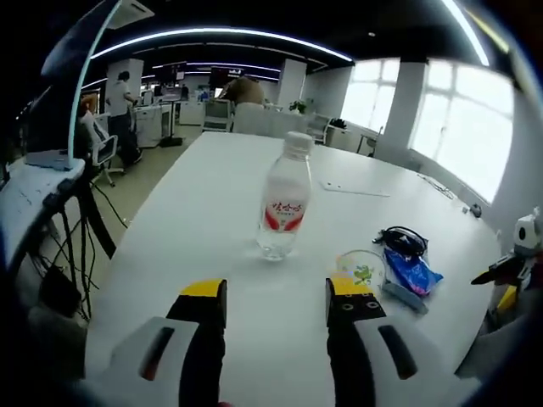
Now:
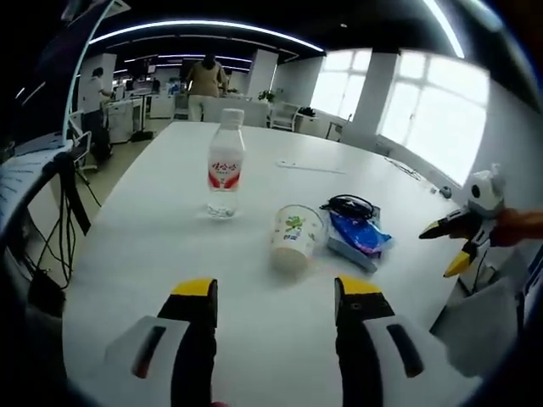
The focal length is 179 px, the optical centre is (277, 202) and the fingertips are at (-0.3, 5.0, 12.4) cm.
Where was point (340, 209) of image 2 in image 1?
[394, 244]
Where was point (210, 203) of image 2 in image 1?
[261, 240]
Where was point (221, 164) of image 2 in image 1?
[284, 204]
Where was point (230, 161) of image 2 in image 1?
[294, 200]
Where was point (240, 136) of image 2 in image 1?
[308, 168]
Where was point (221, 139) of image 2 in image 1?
[281, 169]
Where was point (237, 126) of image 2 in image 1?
[305, 157]
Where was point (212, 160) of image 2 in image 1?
[272, 197]
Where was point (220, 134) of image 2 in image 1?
[281, 163]
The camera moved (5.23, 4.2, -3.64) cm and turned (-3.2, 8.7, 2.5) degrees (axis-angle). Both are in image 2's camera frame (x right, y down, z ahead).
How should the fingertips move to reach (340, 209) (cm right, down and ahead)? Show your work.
In image 1: (394, 244)
Lens distortion: too large to triangulate
Depth by eye ≈ 34.6 cm
Right of the camera ≈ 12.8 cm
Down from the camera ≈ 1.4 cm
From the fingertips = (right, down, depth) − fingertips = (12.8, 1.4, 34.6) − (-0.3, 5.0, 12.4) = (13.1, -3.6, 22.2) cm
Would the fingertips close on that exact spot? no
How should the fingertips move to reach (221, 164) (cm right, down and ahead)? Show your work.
In image 1: (284, 204)
Lens distortion: small
Corrected for the turn = (284, 204) rotated by (3.2, -8.7, -2.5) degrees = (257, 194)
Shift in x = 257 − 221 = 36 px
Pixels from centre = 257 − 277 = -20 px
Depth = (focal length × move right − pixels from centre × move ahead) ÷ shift = (179 × 5.23 − (-20) × (-3.64)) ÷ 36 = (936.17 − 72.8) ÷ 36 = 863.37 ÷ 36 = 24.0 cm
Right of the camera ≈ -7.8 cm
Down from the camera ≈ -5.3 cm
From the fingertips = (right, down, depth) − fingertips = (-7.8, -5.3, 24.0) − (-0.3, 5.0, 12.4) = (-7.5, -10.3, 11.6) cm
Would the fingertips close on that exact spot? no
